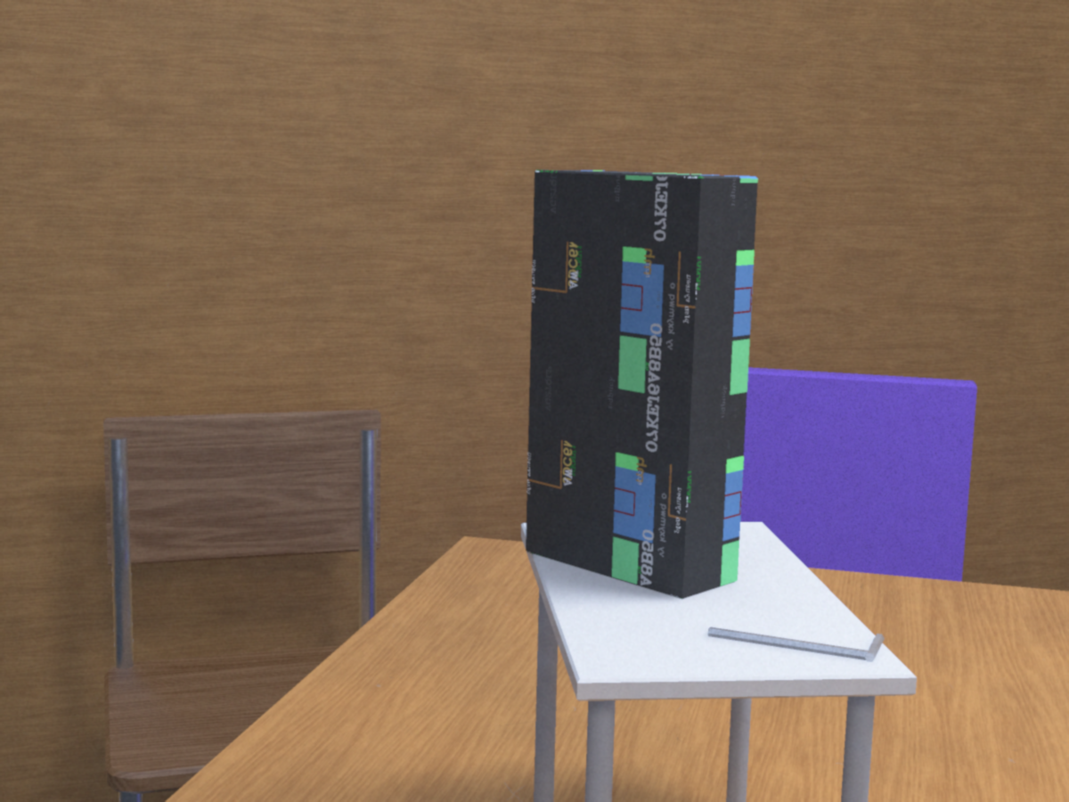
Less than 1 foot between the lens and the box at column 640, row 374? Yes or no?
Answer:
no
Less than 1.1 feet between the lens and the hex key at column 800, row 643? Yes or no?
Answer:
no
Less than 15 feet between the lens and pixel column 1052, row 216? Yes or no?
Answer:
yes
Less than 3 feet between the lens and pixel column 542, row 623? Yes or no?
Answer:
yes
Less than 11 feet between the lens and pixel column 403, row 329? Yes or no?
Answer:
yes
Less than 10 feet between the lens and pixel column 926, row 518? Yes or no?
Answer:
yes
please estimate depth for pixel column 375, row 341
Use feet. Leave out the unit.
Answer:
8.1
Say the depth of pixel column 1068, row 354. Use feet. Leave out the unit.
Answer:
9.5
